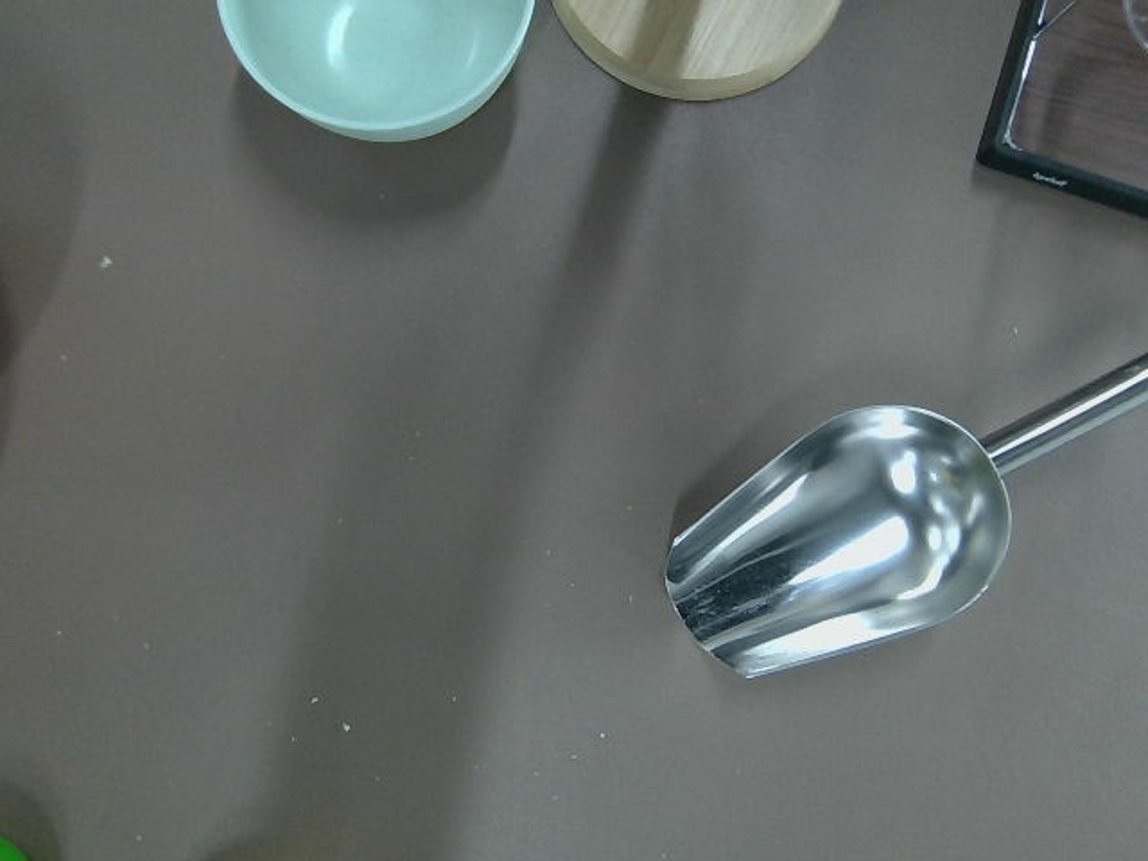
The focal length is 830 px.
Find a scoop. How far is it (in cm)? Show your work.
Pixel: (867, 533)
Edge pixels: (886, 405), (950, 615)
Size in the image = √((950 − 886)² + (615 − 405)²) = 220 px
Actual size ≈ 9.4 cm
Depth = focal length × actual size ÷ size in the image = 830 × 9.4 ÷ 220 = 35.5 cm
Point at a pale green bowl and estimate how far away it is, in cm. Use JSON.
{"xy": [377, 70], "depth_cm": 39.3}
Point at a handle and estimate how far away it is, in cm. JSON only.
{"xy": [1118, 393], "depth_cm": 34.2}
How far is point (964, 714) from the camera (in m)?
0.385
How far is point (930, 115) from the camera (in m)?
0.403
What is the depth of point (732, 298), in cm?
39.7
